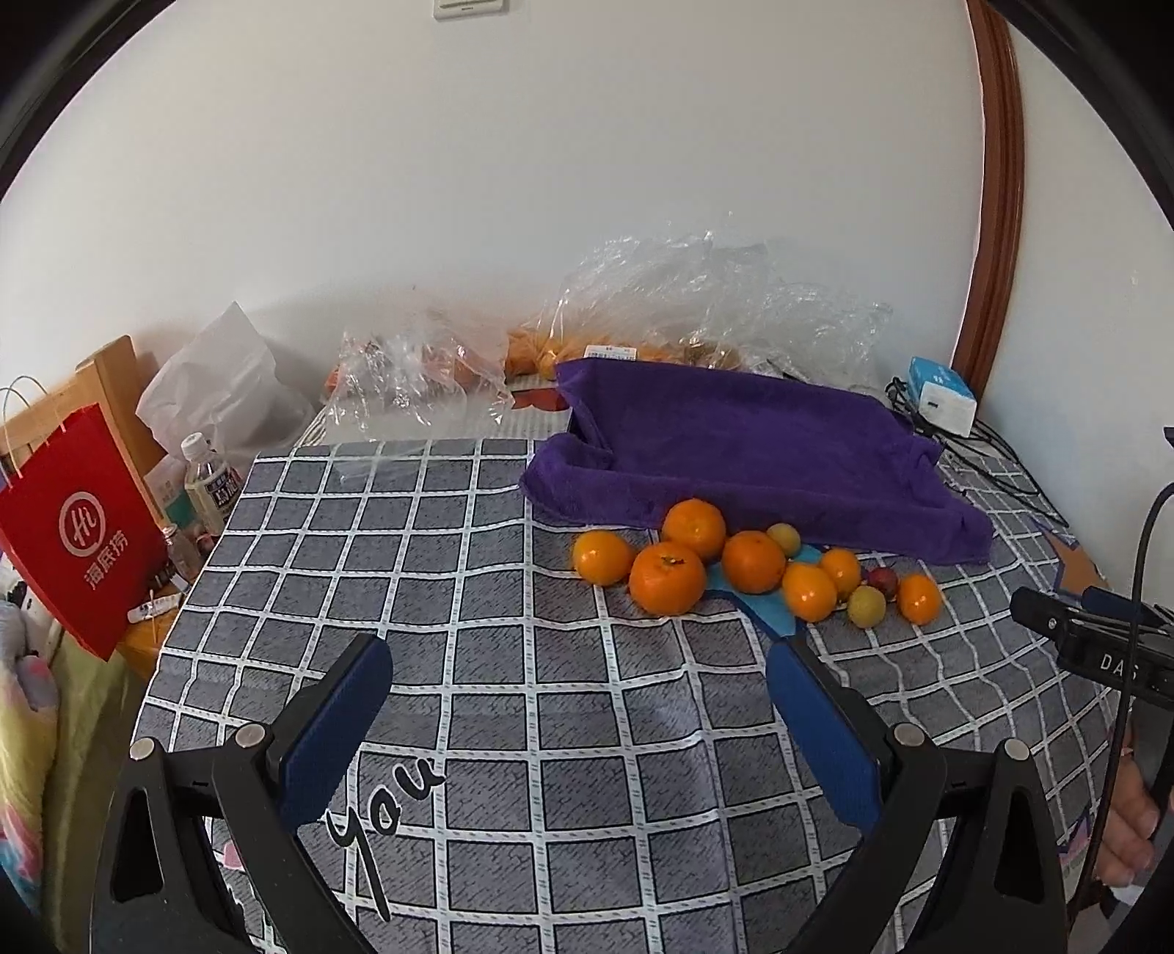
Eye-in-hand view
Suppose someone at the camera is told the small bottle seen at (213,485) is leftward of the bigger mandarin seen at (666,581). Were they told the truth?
yes

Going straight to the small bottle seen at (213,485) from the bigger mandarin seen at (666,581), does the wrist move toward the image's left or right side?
left

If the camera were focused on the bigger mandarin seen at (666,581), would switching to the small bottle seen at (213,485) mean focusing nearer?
no

